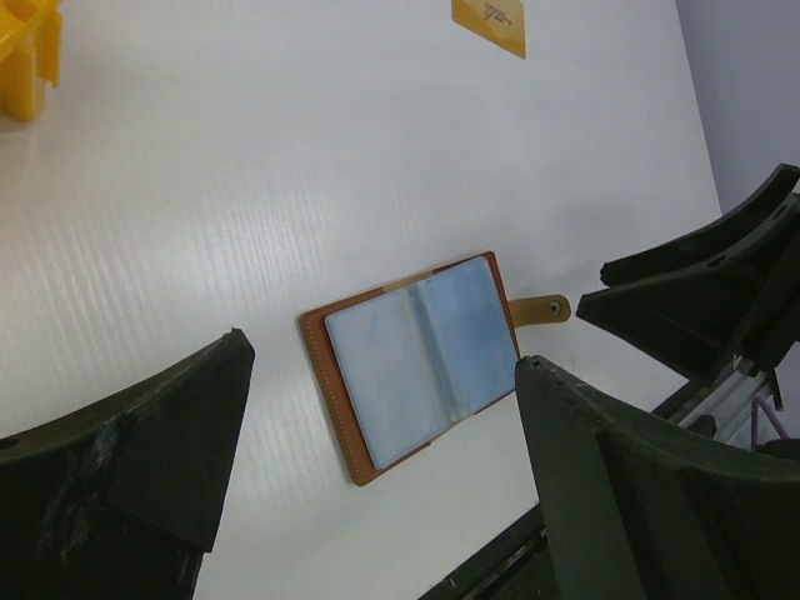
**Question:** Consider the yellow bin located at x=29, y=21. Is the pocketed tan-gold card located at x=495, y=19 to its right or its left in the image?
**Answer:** right

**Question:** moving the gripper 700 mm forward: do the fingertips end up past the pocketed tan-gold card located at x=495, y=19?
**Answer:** Yes.

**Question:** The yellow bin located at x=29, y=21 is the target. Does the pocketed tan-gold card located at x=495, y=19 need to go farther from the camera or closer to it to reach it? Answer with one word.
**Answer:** closer

